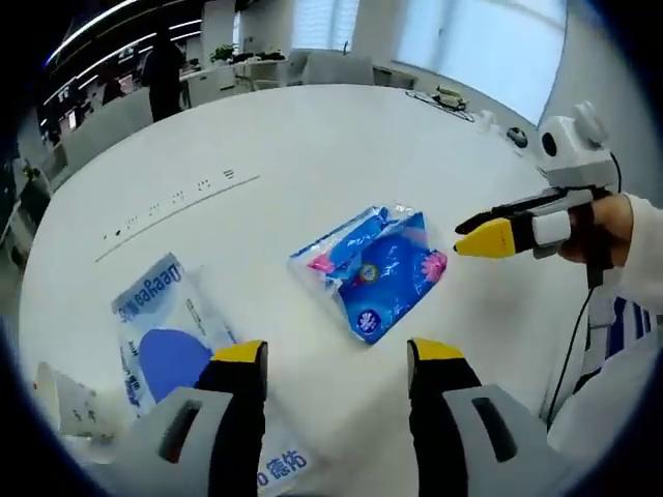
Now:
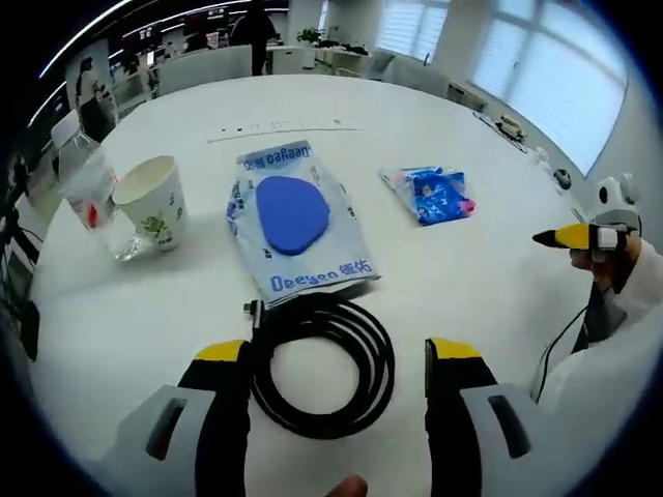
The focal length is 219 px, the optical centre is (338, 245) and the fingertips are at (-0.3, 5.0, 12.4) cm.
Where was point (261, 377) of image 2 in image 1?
out of view
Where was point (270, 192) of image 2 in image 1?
[154, 358]
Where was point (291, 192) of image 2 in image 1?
[175, 353]
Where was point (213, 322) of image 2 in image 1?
out of view
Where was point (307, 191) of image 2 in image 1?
[191, 348]
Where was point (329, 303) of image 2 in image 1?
out of view
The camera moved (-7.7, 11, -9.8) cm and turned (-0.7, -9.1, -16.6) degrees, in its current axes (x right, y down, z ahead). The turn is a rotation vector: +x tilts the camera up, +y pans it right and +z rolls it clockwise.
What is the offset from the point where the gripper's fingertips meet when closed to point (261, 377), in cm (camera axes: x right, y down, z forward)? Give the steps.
In image 1: out of view, so can't triangulate
Estimated depth ≈ 12.6 cm
Right of the camera ≈ -5.3 cm
Down from the camera ≈ 9.1 cm
Offset = (right, down, depth) - fingertips = (-5.3, 9.1, 12.6) - (-0.3, 5.0, 12.4) = (-5.0, 4.1, 0.2) cm
Between the fingers? no
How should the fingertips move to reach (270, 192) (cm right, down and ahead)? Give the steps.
In image 1: (154, 358)
Lens distortion: too large to triangulate
Estimated depth ≈ 23.3 cm
Right of the camera ≈ -7.5 cm
Down from the camera ≈ -6.0 cm
Offset = (right, down, depth) - fingertips = (-7.5, -6.0, 23.3) - (-0.3, 5.0, 12.4) = (-7.2, -11.0, 10.9) cm
Between the fingers? no
